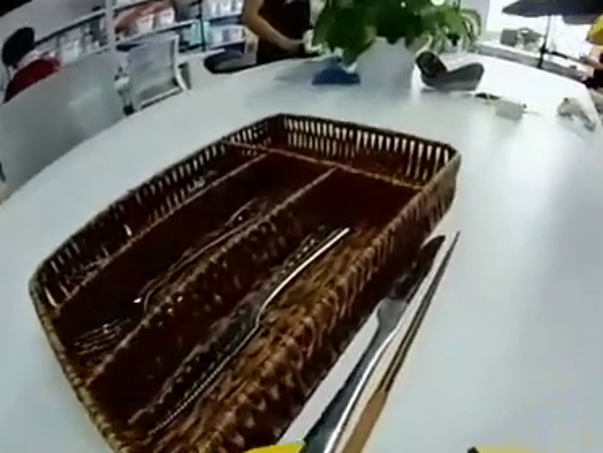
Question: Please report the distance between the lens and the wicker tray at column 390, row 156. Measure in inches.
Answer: Roughly 14 inches

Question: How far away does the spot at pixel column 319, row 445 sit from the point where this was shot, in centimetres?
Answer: Roughly 15 centimetres

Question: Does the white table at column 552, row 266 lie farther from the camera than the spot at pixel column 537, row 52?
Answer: No

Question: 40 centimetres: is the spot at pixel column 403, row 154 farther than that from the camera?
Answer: No

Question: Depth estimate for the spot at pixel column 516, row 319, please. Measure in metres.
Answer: Roughly 0.19 metres

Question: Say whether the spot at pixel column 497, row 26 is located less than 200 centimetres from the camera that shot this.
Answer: No

